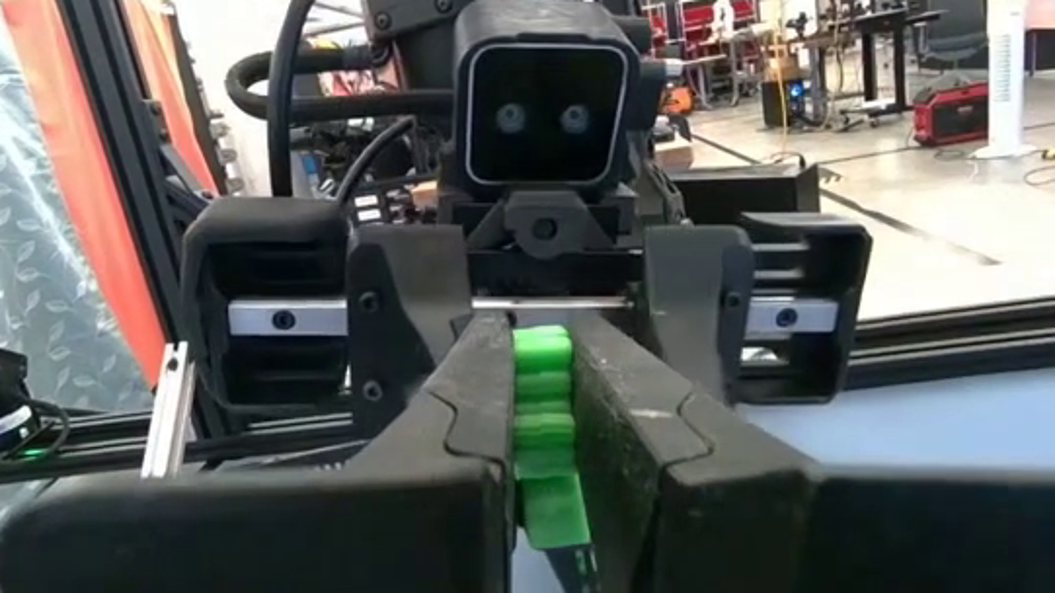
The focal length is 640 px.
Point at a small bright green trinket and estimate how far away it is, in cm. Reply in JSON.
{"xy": [541, 410], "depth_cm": 9.5}
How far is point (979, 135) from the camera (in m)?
4.05
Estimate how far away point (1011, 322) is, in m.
0.46
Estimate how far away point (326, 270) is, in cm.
16.8
